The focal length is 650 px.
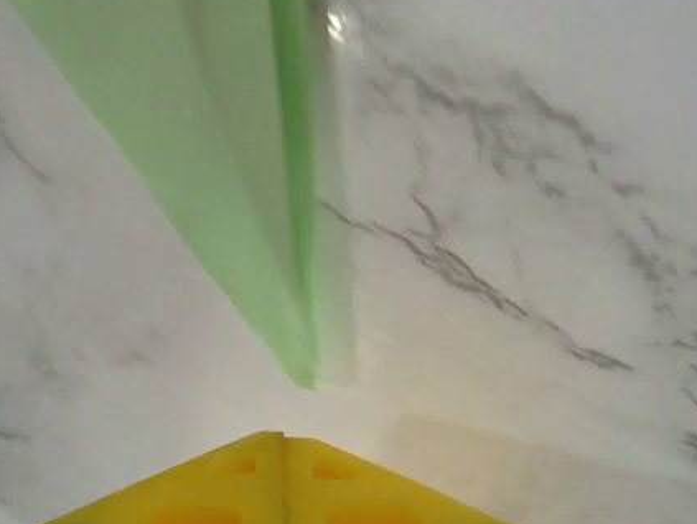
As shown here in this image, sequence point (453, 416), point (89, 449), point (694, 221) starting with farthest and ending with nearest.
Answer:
1. point (89, 449)
2. point (453, 416)
3. point (694, 221)

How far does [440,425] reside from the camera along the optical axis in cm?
9.9

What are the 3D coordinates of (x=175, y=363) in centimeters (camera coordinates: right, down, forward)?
(-3.3, 2.0, 12.4)

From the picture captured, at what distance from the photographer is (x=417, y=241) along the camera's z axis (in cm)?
9.5

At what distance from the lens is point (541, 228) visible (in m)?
0.086

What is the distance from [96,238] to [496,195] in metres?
0.081

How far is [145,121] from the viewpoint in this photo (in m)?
0.114

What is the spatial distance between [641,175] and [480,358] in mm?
32

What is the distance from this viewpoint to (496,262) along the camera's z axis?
90 millimetres

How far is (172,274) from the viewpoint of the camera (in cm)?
11.9

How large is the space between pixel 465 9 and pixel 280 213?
0.042m

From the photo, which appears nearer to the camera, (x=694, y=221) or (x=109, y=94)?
(x=694, y=221)

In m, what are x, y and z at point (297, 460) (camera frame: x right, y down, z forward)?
(-0.007, 0.025, 0.083)

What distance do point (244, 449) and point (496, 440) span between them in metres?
0.036

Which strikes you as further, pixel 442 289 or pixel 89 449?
pixel 89 449

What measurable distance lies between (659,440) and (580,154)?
3.7 centimetres

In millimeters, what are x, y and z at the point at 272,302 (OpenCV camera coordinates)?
(-13, 7, 110)

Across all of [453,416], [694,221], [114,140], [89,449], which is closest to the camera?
[694,221]

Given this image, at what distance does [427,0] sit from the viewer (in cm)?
8.6

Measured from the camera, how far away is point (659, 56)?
0.248ft

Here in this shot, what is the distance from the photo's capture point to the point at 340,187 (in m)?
0.099
